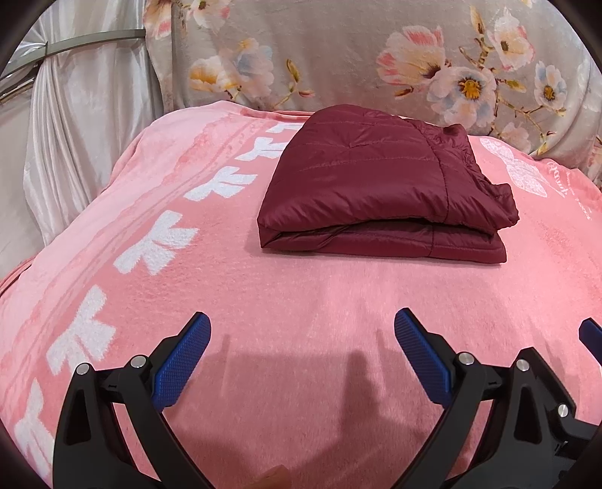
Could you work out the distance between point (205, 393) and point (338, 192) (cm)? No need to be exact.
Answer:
The direct distance between point (205, 393) and point (338, 192) works out to 17 cm.
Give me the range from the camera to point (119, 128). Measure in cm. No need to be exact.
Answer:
Point (119, 128) is at a depth of 43 cm.
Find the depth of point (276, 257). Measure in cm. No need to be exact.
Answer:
Seen from the camera, point (276, 257) lies at a depth of 21 cm.
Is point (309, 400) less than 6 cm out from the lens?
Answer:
No
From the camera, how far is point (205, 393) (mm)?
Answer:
From the lens, point (205, 393) is about 114 mm away.
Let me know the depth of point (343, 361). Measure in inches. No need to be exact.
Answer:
Point (343, 361) has a depth from the camera of 5 in.
